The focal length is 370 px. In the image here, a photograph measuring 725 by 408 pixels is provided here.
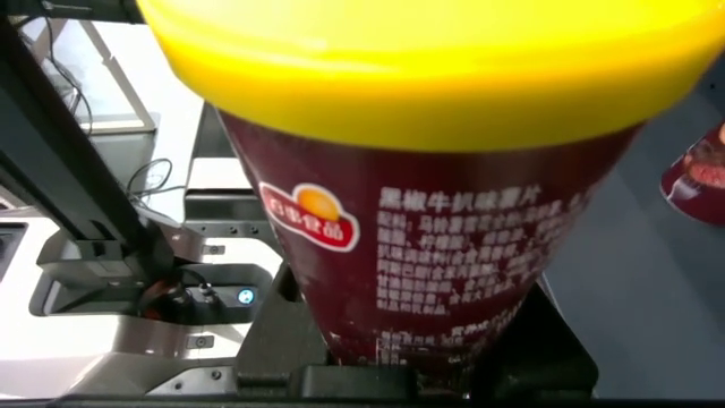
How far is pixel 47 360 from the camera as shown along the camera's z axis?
332 mm

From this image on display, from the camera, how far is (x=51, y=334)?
1.127ft

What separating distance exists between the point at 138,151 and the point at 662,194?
1.72 m

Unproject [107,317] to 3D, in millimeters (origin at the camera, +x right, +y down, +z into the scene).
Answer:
(-243, 111, 354)

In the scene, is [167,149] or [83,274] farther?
[167,149]

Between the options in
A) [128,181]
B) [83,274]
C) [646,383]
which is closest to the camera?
[646,383]

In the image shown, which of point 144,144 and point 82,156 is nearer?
point 82,156

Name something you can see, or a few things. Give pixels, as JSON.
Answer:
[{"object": "maroon chip can", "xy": [431, 261]}]

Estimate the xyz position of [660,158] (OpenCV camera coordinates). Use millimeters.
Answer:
(287, -42, 347)

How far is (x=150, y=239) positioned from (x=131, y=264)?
25 millimetres

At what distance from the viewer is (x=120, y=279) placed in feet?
1.10

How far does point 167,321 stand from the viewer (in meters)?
0.39

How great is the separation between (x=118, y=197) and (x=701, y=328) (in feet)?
1.44

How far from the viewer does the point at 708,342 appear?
0.832ft

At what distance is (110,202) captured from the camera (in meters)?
0.28

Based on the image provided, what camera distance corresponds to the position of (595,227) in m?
0.30

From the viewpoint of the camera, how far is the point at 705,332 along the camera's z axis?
0.26 m

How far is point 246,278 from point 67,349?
170mm
